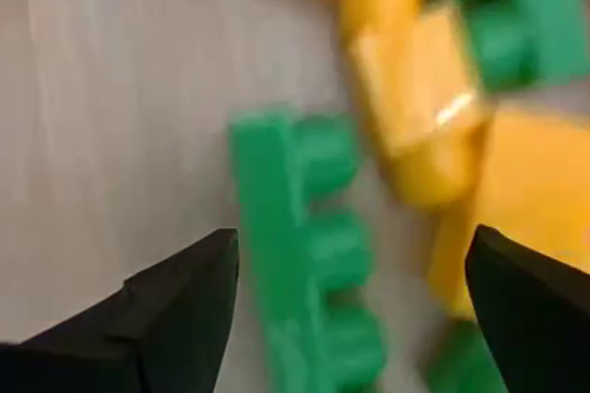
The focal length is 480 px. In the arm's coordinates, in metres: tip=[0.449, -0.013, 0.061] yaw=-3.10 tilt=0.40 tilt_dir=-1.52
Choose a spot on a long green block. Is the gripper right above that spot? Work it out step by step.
Long green block: pixel (311, 281)
Where the gripper would land: (343, 226)
Gap right in the image ~ -0.011 m
Gap up in the image ~ -0.018 m
Image right, in the arm's axes = (cos(yaw), sin(yaw)) = (cos(-3.10), sin(-3.10)) = (-0.999, -0.042)
Image up, in the arm's axes = (-sin(yaw), cos(yaw)) = (0.042, -0.999)
Move = gap right * image right + gap up * image up = -0.011 * (-0.999, -0.042) + (-0.018) * (0.042, -0.999) = (0.010, 0.018) m
Goal = tip + move = (0.449, -0.013) + (0.010, 0.018) = (0.459, 0.005) m
Distance to move = sqrt(0.010**2 + 0.018**2) = 0.021 m
Lined up (within 0.02 m)? 0.021 >= 0.02, so no
